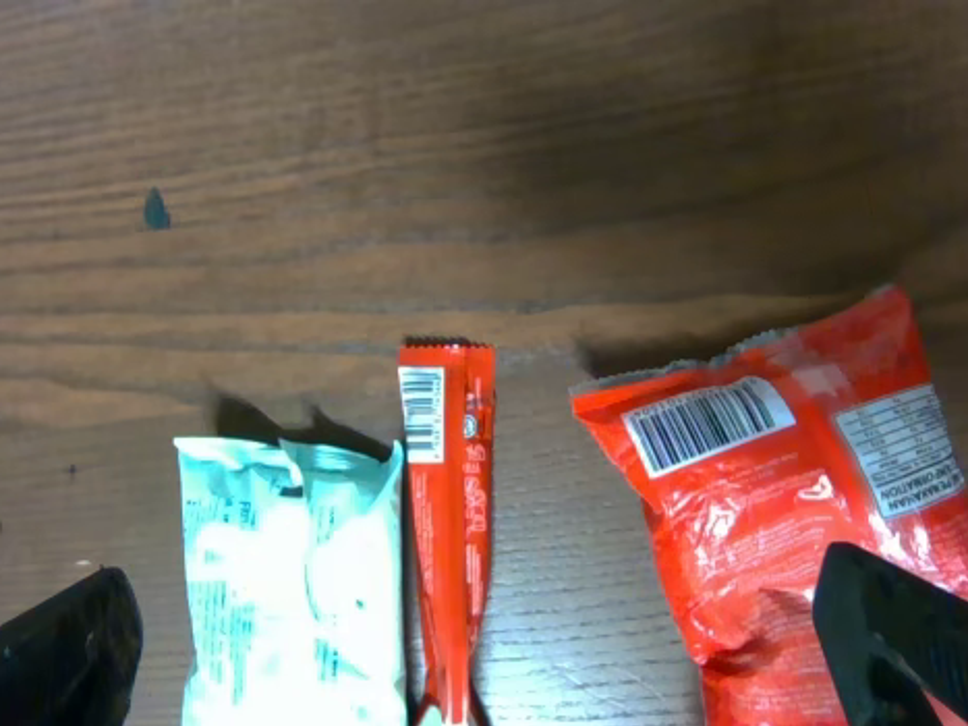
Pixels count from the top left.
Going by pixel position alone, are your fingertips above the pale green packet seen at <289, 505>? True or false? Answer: False.
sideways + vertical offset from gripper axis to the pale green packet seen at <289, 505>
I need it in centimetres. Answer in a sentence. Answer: The alignment correction needed for the pale green packet seen at <289, 505> in the gripper's own frame is 5.6 cm left and 6.0 cm down.
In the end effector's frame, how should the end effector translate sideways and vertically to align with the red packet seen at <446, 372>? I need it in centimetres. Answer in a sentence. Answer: In the gripper frame, pointing the fingers straight at the red packet seen at <446, 372> calls for a shift of 0.6 cm left and 2.5 cm down.
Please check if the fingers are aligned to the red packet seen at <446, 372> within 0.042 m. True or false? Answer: True
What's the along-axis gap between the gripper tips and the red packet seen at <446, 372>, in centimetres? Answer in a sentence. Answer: The approach-axis offset between the TCP and the red packet seen at <446, 372> is 13.7 cm.
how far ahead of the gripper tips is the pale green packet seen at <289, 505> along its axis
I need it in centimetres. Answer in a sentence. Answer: Depth-wise, along the approach, the pale green packet seen at <289, 505> lies in front of the fingers by 10.9 cm.
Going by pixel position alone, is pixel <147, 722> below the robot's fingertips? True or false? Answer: True.
